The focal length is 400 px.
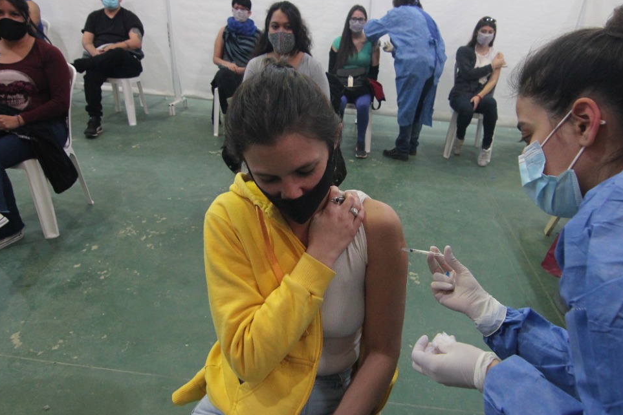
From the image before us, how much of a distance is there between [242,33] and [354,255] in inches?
155

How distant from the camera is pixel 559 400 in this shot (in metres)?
0.71

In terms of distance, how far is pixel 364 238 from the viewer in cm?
94

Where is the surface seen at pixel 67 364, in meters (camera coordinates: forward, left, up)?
(1.70, 0.98, -0.63)

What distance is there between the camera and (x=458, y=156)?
13.6 feet

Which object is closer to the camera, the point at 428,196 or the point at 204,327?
the point at 204,327

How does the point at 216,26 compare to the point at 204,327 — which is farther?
the point at 216,26

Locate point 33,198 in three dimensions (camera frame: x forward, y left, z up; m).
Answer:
(2.50, 1.66, 0.06)

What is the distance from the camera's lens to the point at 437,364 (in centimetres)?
103

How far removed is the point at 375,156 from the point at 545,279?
208cm

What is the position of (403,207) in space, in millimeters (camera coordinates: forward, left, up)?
(2990, -693, 4)

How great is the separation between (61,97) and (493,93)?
162 inches

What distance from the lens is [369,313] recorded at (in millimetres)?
982

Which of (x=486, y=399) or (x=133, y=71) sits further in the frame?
(x=133, y=71)

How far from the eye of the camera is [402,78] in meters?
3.81

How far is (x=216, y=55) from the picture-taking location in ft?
14.2

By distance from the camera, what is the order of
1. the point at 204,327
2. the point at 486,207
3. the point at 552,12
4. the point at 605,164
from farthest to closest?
the point at 552,12 > the point at 486,207 > the point at 204,327 > the point at 605,164

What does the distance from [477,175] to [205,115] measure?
324 cm

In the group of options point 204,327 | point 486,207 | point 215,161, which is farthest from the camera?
point 215,161

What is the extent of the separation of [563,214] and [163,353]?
62.5 inches

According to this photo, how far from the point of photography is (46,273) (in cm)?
220

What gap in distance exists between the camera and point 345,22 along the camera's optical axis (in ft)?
13.2

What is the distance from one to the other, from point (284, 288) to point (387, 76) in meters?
4.42
